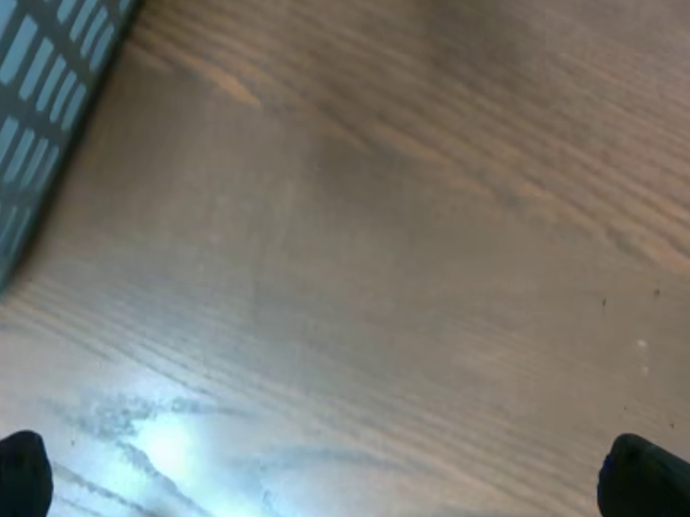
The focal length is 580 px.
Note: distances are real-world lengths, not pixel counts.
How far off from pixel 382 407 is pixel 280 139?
182mm

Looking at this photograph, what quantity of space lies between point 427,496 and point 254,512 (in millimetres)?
111

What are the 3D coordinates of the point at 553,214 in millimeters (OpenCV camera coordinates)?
(138, -29, 389)

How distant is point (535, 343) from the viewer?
0.386 metres

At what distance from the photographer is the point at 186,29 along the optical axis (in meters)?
0.360

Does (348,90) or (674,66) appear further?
(674,66)

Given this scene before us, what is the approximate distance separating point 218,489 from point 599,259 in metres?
0.290

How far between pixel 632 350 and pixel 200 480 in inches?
11.63

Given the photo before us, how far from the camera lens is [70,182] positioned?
34.9 centimetres

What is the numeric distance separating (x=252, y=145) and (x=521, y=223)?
18.2 centimetres

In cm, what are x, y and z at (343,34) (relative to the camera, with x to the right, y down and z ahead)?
(-0.1, -14.4, 37.3)

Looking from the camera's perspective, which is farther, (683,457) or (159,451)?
(683,457)

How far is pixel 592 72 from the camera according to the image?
1.295ft

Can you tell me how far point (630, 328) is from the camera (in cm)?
39.5

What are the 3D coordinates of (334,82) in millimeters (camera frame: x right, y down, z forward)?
(-7, -113, 372)

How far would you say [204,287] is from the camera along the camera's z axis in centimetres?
35.8

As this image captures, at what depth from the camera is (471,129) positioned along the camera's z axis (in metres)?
0.383

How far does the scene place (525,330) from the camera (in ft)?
1.263

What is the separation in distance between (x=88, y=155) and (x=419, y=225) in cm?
21.3

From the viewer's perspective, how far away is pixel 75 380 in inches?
13.69
